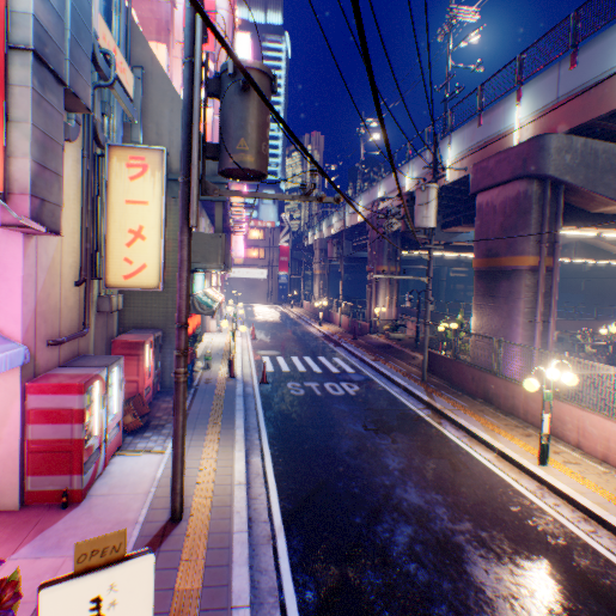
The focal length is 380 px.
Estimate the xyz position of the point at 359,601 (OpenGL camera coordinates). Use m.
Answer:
(0.66, -3.83, -5.23)

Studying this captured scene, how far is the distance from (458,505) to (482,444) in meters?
3.32

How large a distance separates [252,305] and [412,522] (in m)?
49.0

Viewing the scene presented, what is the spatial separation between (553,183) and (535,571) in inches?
496

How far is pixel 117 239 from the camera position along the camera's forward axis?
8731 mm

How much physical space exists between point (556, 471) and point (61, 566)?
9434 mm

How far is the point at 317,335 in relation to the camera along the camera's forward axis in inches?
1128

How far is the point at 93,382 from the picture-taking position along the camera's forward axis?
6705 millimetres

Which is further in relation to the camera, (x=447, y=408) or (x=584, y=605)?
(x=447, y=408)

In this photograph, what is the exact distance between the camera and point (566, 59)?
1314cm

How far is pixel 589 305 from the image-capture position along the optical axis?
2547 inches

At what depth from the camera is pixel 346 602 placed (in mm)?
5193

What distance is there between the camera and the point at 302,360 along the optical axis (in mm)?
19690

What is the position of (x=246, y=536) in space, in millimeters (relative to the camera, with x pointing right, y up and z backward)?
(-952, -3487, -5974)

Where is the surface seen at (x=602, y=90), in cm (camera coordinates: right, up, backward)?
(895, 667, -1192)

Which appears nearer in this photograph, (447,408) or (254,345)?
(447,408)

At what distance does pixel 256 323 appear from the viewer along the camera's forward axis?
3411 cm

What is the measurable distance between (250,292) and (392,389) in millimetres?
46243

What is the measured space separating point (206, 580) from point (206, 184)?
5558 millimetres

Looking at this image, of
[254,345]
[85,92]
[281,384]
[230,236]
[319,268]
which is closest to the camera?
[85,92]

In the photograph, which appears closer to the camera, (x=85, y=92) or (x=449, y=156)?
(x=85, y=92)

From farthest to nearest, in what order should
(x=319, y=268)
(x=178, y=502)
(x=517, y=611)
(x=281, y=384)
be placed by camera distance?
(x=319, y=268) > (x=281, y=384) > (x=178, y=502) > (x=517, y=611)

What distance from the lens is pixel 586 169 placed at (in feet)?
44.7
